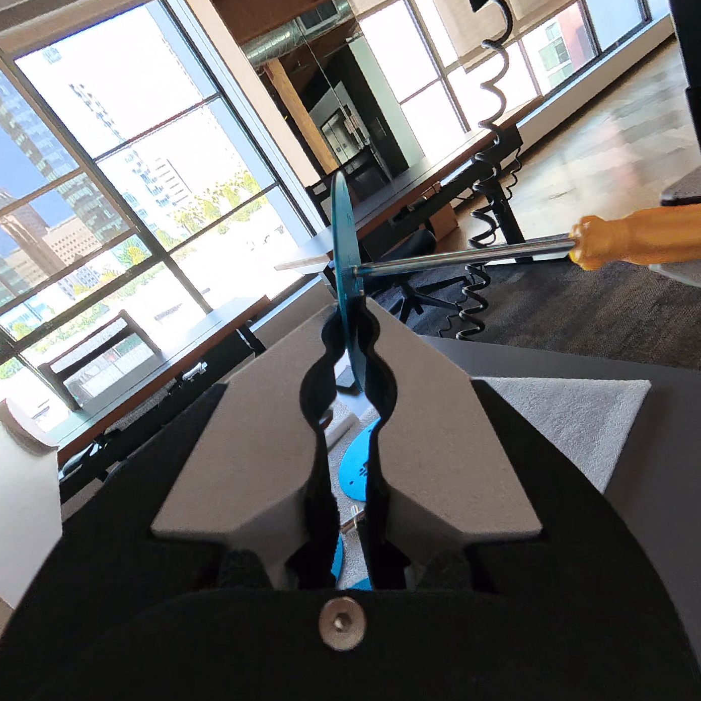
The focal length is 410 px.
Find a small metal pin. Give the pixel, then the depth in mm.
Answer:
(356, 523), 340 mm

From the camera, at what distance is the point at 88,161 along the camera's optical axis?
2.948 meters

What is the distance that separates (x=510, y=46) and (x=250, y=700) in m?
5.809

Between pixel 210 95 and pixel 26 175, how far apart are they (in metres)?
1.472

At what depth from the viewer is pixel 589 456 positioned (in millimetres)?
273

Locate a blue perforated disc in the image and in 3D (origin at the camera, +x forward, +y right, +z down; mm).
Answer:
[345,277], at (119, -1, -22)

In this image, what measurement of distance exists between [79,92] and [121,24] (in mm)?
591

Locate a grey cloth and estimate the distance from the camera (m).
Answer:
(566, 413), 0.314 m

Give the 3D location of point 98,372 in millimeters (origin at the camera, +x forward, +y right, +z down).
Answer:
(1937, -1190, 101)

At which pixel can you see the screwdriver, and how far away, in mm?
[655,237], 121 mm

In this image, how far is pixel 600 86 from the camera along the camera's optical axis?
4738mm

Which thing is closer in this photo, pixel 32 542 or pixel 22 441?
pixel 32 542

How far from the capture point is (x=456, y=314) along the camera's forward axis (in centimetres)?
221.6

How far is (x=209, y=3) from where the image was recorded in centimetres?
264.5

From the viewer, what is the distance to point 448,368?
0.327 feet

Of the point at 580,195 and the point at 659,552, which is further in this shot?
the point at 580,195

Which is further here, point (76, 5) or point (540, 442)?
point (76, 5)

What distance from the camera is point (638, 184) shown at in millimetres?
2304

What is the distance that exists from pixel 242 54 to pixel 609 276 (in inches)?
106.72

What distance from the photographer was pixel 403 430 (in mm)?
83

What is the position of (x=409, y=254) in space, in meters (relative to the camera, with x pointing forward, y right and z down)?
(2.020, 0.299, -0.486)
